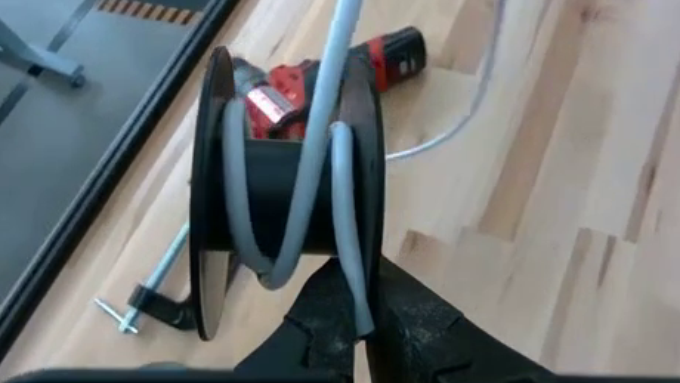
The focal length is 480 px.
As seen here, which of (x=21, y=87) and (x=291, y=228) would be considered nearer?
(x=291, y=228)

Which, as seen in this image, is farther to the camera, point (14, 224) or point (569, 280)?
point (14, 224)

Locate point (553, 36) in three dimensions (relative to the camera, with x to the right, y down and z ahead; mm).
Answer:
(219, -160, 508)

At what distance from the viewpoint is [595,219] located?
0.417 m

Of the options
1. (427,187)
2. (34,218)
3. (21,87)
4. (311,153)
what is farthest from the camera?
(21,87)

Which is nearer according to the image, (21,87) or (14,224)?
(14,224)

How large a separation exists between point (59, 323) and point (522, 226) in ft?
1.481

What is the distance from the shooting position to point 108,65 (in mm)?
1848

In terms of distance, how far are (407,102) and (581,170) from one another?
0.175m

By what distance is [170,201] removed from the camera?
19.69 inches

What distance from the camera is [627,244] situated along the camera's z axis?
0.403 m

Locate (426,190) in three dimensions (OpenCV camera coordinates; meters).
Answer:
(0.080, -0.001, 0.456)

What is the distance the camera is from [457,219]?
0.438m

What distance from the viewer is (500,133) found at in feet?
1.537

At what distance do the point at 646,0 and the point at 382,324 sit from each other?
0.564m

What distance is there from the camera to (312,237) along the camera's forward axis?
0.111 m

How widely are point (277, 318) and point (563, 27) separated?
0.412 metres

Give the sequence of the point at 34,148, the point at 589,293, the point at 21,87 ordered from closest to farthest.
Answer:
the point at 589,293 → the point at 34,148 → the point at 21,87

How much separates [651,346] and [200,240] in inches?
15.29

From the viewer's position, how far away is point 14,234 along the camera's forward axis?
1539 millimetres

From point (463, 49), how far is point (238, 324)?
14.33 inches

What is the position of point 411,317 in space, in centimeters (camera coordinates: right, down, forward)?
(1.1, 1.9, 7.4)

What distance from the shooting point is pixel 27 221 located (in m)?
1.556
